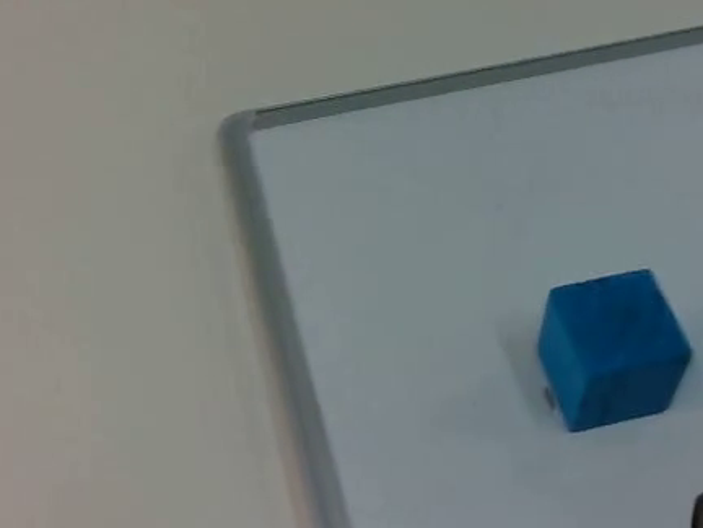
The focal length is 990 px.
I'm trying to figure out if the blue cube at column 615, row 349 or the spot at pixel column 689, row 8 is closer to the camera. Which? The blue cube at column 615, row 349.
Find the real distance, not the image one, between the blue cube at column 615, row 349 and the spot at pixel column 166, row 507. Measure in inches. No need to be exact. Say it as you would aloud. Eight inches.
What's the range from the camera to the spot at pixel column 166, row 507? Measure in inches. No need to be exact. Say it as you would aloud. Seventeen inches.
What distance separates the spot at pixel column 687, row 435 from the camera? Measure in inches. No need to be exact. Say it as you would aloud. Eighteen inches.
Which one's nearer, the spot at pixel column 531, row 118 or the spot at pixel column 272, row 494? The spot at pixel column 272, row 494.
